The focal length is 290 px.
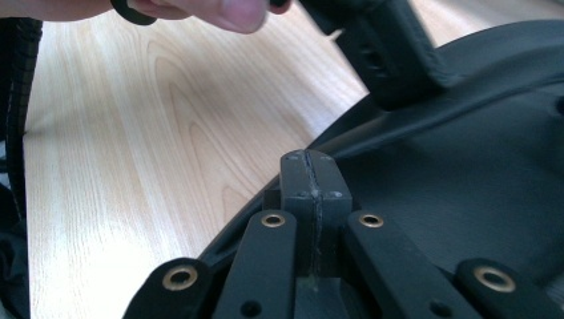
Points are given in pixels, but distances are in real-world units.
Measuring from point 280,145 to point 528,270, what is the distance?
0.411 ft

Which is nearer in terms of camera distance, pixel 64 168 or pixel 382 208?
pixel 382 208

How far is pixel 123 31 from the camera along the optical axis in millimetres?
280

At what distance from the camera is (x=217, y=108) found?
20.3 centimetres

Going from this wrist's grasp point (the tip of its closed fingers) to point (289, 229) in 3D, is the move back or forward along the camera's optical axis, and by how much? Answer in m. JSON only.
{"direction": "back", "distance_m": 0.045}

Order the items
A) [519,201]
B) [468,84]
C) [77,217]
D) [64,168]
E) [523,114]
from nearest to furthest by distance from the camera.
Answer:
[468,84], [519,201], [523,114], [77,217], [64,168]

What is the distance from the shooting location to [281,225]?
69 mm

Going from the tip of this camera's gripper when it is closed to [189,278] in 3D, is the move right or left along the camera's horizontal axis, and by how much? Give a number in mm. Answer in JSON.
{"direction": "left", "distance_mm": 27}

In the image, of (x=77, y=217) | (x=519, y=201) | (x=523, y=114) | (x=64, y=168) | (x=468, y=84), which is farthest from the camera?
(x=64, y=168)

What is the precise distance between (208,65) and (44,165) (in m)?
0.143

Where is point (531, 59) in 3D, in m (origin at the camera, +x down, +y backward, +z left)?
(-0.035, -0.100, -0.087)

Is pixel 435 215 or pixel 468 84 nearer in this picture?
pixel 468 84

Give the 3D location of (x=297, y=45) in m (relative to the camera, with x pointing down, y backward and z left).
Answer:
(-0.085, -0.218, -0.012)

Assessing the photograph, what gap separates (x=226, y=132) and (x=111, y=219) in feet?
0.293

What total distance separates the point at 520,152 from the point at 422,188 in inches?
1.85

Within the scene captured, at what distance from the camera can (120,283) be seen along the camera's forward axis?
156 millimetres

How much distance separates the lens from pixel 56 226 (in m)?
0.183

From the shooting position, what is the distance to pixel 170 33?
0.852 ft

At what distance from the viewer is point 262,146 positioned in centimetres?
17.9

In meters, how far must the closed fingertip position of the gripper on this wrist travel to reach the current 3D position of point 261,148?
0.071

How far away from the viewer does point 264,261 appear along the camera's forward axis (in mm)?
58

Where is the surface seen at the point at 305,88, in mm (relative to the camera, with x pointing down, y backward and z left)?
(-48, -195, -16)

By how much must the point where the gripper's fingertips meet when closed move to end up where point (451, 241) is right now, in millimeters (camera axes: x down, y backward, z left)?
(26, -3, -59)

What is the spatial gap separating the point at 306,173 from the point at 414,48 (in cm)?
5.7

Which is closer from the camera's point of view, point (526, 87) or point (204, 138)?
point (526, 87)

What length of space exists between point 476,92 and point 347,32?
1.81 inches

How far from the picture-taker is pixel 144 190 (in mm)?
182
